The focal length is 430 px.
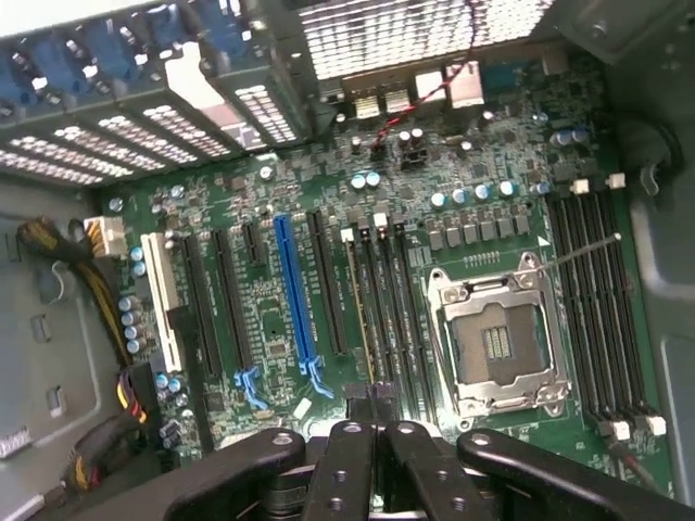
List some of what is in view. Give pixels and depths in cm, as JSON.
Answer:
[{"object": "ram", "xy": [361, 308], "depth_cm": 26.5}, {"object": "empty CPU socket", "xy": [497, 342], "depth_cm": 26.2}]

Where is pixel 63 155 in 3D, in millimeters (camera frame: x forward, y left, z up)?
(208, 139, 54)

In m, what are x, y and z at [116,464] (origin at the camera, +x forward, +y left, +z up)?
(0.224, 0.122, -0.105)

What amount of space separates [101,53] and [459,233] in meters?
0.20

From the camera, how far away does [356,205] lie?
26.7 centimetres

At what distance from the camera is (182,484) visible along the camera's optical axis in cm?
8.2

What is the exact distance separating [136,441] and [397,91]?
25.3 cm

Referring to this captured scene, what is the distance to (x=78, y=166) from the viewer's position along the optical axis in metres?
0.23

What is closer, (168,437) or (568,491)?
(568,491)

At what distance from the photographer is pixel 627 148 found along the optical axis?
251 mm

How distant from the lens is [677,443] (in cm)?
25.3

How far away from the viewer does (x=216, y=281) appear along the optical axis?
274 millimetres

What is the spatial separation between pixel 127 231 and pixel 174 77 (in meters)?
0.15

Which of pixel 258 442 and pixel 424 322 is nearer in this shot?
pixel 258 442

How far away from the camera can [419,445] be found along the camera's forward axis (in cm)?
10.0

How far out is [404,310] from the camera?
10.45 inches

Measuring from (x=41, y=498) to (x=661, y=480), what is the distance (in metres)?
0.34

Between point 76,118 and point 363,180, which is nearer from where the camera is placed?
point 76,118
